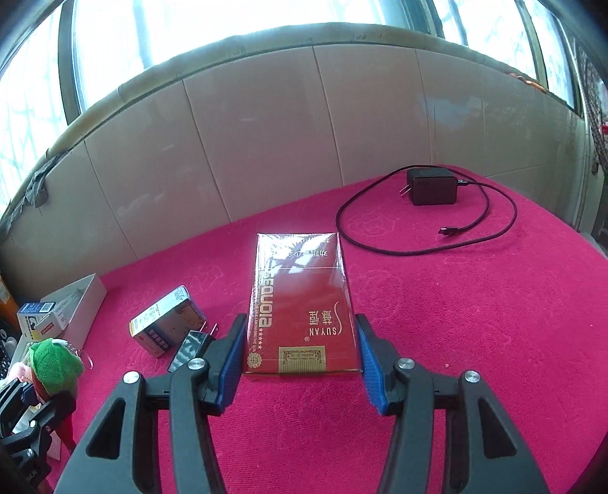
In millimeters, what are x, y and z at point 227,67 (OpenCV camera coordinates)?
(-106, -271, 240)

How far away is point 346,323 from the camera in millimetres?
104

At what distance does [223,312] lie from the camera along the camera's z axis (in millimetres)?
214

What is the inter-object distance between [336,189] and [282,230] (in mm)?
133

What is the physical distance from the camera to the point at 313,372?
89 millimetres

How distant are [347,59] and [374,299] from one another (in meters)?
0.353

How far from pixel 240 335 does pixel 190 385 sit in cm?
3.7

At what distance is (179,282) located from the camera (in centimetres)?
27.2

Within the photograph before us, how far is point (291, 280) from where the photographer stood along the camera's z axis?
0.120 metres

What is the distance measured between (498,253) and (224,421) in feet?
0.941

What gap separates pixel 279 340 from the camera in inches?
3.88

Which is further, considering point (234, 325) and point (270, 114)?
point (270, 114)

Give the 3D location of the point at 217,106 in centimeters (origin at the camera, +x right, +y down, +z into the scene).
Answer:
(-12.1, -21.7, 27.1)

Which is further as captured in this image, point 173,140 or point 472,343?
point 173,140

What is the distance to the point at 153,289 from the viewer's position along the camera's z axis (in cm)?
27.4

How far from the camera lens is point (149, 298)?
258mm

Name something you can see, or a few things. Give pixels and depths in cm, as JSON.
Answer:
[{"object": "black charger", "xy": [431, 186], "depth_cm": 26.1}, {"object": "shiny red carton", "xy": [302, 304], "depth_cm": 11.1}]

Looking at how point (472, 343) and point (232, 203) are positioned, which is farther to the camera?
point (232, 203)
